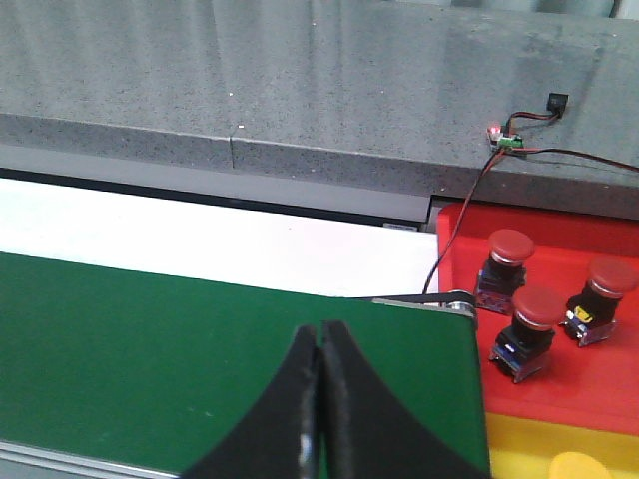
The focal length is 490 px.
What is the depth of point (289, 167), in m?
0.526
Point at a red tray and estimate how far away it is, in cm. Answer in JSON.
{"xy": [589, 386], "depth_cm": 39.8}
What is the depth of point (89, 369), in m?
0.325
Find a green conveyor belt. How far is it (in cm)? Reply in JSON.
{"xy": [130, 366], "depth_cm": 32.7}
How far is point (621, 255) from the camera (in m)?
0.523
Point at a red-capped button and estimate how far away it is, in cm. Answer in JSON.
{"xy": [511, 244], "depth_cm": 41.9}
